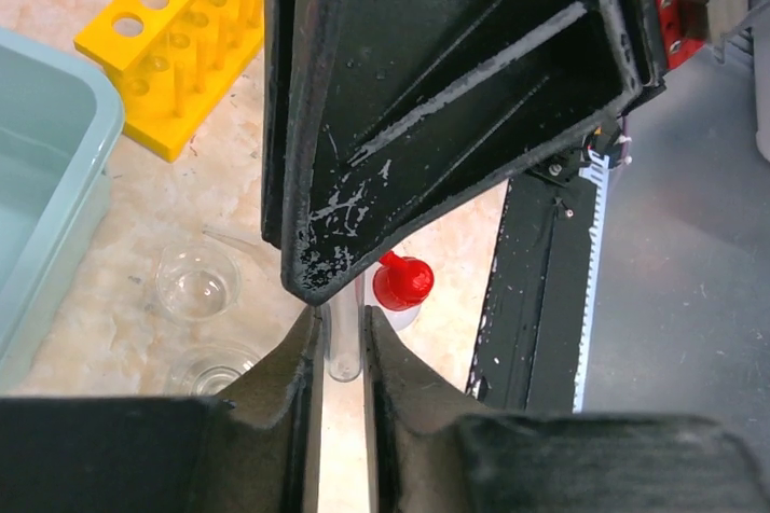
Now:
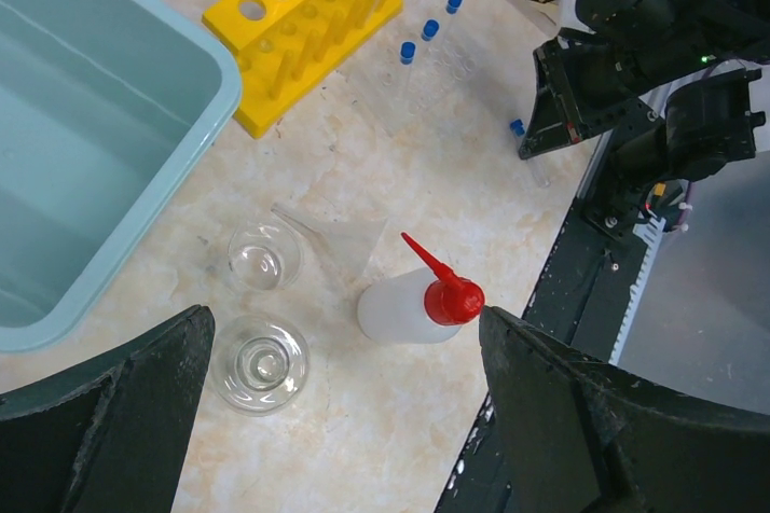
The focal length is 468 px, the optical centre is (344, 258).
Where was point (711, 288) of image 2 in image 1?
[667, 214]
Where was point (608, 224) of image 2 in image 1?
[553, 172]
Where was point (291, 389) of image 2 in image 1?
hidden
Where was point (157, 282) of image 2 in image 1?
[94, 335]
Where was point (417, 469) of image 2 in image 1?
hidden
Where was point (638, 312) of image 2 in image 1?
[603, 252]
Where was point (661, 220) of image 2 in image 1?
[604, 157]
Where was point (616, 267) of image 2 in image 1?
[570, 214]
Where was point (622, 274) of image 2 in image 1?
[578, 219]
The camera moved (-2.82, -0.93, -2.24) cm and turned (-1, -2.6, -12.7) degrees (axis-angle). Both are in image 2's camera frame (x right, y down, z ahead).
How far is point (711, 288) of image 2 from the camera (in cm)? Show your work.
Same point in image 1: (667, 214)
Lens distortion: small
Without the rotation = (667, 214) rotated by (1, 2.6, 12.7) degrees = (702, 281)
Parallax in x = 702 - 711 = -9 px, too small to triangulate
Estimated depth ~ 58.5 cm
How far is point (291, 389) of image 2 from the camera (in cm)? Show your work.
Same point in image 1: hidden, so can't triangulate
Estimated depth ~ 39.3 cm
